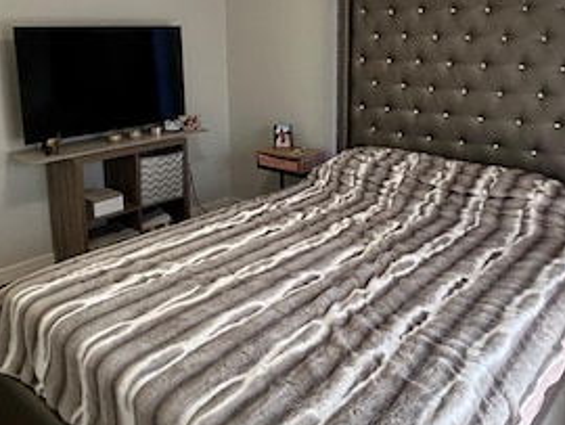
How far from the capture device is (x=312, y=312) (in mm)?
1734

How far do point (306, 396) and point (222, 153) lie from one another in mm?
3081

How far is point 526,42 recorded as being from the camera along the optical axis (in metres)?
2.52

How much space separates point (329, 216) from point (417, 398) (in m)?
1.28

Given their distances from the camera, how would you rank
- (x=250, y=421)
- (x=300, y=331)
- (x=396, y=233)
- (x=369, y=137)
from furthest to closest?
(x=369, y=137), (x=396, y=233), (x=300, y=331), (x=250, y=421)

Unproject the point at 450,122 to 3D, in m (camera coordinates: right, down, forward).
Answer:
(0.91, -0.50, 2.87)

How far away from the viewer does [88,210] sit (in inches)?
131

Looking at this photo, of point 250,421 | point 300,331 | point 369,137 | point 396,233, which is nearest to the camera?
point 250,421

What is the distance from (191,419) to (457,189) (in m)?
1.79

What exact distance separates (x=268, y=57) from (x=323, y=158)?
84cm

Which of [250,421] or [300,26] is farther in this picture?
[300,26]

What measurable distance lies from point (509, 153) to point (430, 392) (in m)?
1.72

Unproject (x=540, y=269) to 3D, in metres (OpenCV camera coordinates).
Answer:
(0.93, 0.18, 2.01)

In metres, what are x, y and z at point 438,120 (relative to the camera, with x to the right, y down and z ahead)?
(0.85, -0.52, 2.92)

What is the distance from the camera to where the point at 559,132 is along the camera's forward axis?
8.34 ft

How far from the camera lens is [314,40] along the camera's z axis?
3.45 m

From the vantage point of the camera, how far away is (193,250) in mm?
2156

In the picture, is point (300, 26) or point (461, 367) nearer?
point (461, 367)

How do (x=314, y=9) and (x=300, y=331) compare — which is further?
(x=314, y=9)

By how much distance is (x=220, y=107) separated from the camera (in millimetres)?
4141

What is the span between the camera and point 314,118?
3625 mm

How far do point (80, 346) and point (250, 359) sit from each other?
0.49 m

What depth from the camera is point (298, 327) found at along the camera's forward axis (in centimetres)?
165
